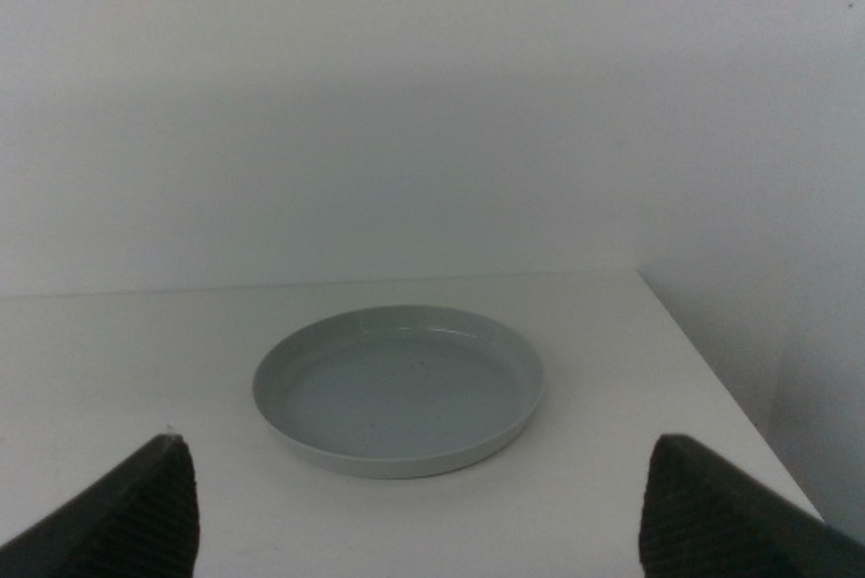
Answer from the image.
Along the line the hand is pointing, how far ahead of the fingertips does the grey bowl located at column 398, row 387 lie? Use centimeters. Digits only.
Answer:
34.0
